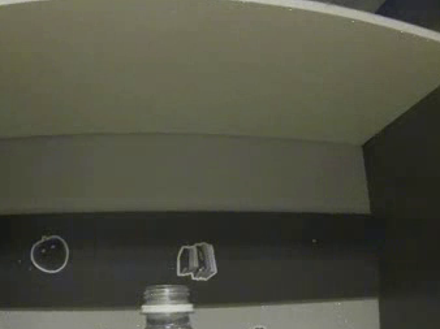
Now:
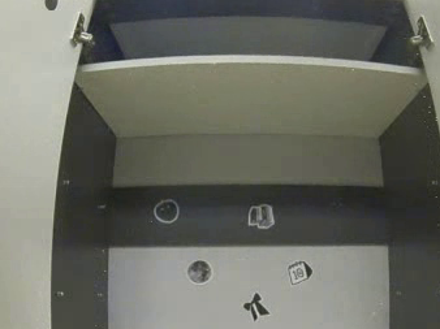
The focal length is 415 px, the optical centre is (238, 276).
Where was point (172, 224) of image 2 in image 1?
[59, 274]
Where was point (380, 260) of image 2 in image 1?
[369, 322]
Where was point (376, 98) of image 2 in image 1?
[387, 77]
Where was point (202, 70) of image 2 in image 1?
[113, 10]
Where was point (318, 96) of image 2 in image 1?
[300, 72]
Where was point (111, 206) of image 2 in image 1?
out of view
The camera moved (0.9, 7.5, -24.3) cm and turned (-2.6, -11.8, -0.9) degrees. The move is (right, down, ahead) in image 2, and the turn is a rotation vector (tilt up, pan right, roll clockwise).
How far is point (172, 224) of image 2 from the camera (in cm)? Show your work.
Match in image 1: (59, 274)
Lens distortion: too large to triangulate
Depth ~ 67.4 cm
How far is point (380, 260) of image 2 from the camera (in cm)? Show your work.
Match in image 1: (369, 322)
Lens distortion: too large to triangulate
Depth ~ 68.7 cm
